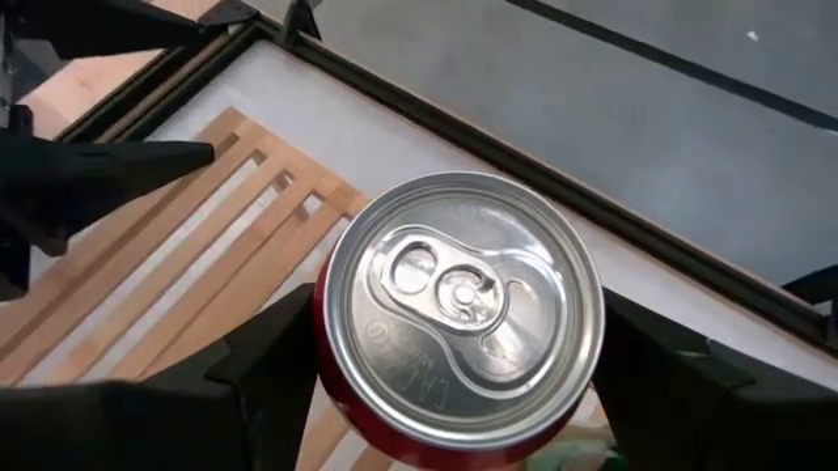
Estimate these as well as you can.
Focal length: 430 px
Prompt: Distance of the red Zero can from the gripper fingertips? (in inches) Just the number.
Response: 1.0

